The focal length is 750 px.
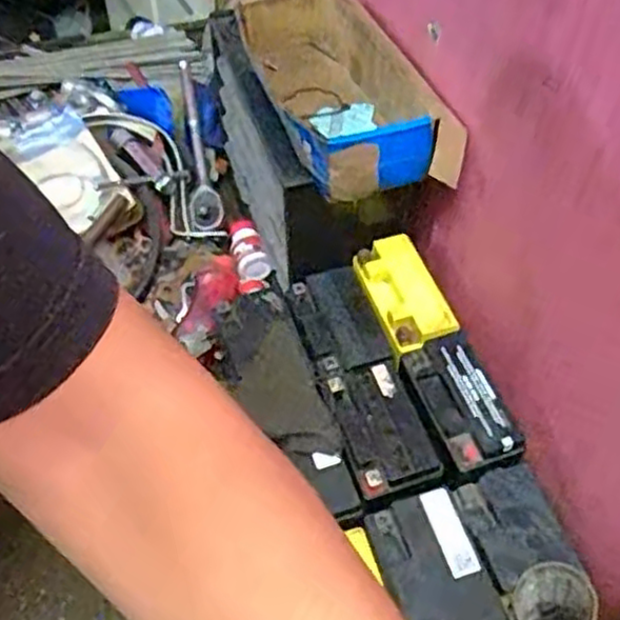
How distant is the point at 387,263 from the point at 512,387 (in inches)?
6.19

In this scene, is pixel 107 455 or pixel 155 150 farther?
pixel 155 150

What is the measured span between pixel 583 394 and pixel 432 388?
121mm

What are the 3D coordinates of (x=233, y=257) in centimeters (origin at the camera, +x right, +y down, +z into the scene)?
(-8.3, -5.7, 81.2)

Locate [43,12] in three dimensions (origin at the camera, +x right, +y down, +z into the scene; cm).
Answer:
(-69.9, -78.3, 198.0)

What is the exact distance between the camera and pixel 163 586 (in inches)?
10.90

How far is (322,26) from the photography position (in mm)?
747

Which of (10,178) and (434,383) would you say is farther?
(434,383)

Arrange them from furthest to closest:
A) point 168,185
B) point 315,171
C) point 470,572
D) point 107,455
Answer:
point 168,185
point 315,171
point 470,572
point 107,455

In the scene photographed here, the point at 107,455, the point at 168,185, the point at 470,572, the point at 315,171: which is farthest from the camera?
the point at 168,185

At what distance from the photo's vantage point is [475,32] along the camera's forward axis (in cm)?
61.3

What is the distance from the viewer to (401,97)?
661 mm

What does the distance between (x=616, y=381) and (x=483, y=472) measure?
12.5 cm

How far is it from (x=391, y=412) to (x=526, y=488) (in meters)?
0.122

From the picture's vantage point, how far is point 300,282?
2.312 ft

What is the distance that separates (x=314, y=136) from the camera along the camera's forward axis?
577mm

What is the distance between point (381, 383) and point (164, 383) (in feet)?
1.221

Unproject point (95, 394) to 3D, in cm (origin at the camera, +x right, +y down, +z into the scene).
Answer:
(-7.8, 3.1, 27.8)

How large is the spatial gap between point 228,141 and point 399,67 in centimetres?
28.2

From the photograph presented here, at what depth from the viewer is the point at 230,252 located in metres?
0.822

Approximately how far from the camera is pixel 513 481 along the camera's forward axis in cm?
58.3

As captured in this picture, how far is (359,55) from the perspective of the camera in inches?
28.25

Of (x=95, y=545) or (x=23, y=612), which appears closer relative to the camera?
(x=95, y=545)
